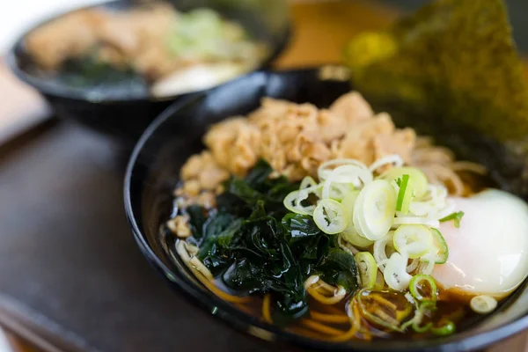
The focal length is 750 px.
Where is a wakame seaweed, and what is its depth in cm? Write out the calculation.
Pixel: (267, 243)
Opposite edges: (194, 206), (352, 292)
Span in the image = √((352 − 194)² + (292 − 206)²) = 180 px
True span ≈ 7.4 cm
Distance from the camera = focal length × true span / span in the image = 750 × 7.4 / 180 = 30.8 cm
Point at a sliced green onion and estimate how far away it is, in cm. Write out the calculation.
Pixel: (375, 209)
Opposite edges: (368, 238), (382, 179)
Span in the image = √((382 − 368)² + (238 − 179)²) = 61 px
True span ≈ 2.4 cm
Distance from the camera = focal length × true span / span in the image = 750 × 2.4 / 61 = 29.5 cm
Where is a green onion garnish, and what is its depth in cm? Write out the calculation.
Pixel: (403, 194)
Opposite edges: (403, 213), (405, 174)
Span in the image = √((405 − 403)² + (213 − 174)²) = 39 px
True span ≈ 1.6 cm
Distance from the camera = focal length × true span / span in the image = 750 × 1.6 / 39 = 30.8 cm
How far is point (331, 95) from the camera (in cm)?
40.6
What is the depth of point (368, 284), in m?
0.302
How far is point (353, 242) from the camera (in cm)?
30.9
